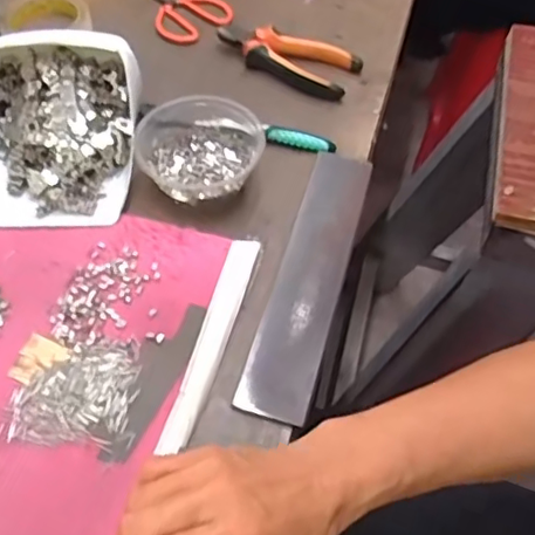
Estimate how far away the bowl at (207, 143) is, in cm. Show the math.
Opposite edges: (133, 145), (265, 145)
Real size across the line of sight: about 11.6 cm
Size in the image = 265 - 133 = 132 px
Focal length: about 660 px
Depth = focal length * real size / size in the image = 660 * 11.6 / 132 = 58.0 cm
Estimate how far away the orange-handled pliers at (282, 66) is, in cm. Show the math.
Opposite edges: (219, 27), (357, 73)
Real size across the line of sight: about 15.0 cm
Size in the image = sqrt((357 - 219)^2 + (73 - 27)^2) = 145 px
Depth = focal length * real size / size in the image = 660 * 15.0 / 145 = 68.3 cm
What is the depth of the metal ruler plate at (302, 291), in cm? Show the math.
Opposite edges: (353, 159), (267, 419)
Real size across the line of sight: about 21.4 cm
Size in the image = sqrt((353 - 267)^2 + (419 - 159)^2) = 274 px
Depth = focal length * real size / size in the image = 660 * 21.4 / 274 = 51.5 cm
